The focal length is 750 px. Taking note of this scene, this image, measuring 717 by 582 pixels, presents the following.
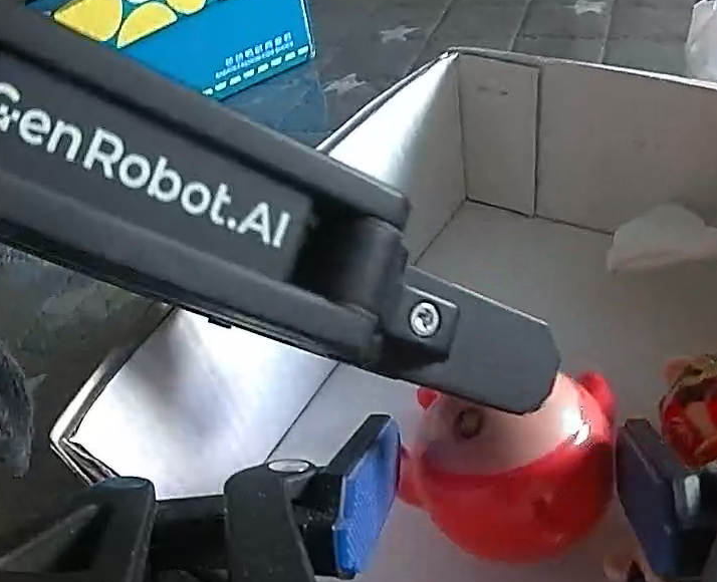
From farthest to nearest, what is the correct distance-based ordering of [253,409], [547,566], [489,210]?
[489,210], [253,409], [547,566]

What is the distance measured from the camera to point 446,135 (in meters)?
0.26

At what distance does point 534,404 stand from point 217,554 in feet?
0.21

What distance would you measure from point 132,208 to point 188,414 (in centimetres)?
12.4

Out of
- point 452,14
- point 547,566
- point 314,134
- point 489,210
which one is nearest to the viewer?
point 547,566

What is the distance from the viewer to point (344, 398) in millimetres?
231

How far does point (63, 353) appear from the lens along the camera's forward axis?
0.28m

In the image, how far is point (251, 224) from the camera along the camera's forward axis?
7.5cm

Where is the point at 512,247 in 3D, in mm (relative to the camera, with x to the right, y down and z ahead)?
(56, -16, 266)

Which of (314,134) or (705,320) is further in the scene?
(314,134)

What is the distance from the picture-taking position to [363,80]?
40.0 cm

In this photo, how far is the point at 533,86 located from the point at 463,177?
5.3 centimetres

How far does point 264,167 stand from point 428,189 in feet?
0.63

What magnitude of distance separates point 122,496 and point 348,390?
0.15m

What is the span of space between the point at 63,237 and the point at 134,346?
10.8 cm

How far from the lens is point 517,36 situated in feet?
1.35

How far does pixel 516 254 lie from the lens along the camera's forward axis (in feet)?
0.86

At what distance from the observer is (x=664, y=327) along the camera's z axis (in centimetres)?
22.4

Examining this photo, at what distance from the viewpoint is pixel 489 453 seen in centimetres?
13.3

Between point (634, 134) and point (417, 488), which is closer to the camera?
point (417, 488)

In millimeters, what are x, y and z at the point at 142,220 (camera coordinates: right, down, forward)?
(-21, -6, 69)

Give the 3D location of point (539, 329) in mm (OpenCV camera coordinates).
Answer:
(33, 7, 133)

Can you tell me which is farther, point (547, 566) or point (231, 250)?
point (547, 566)
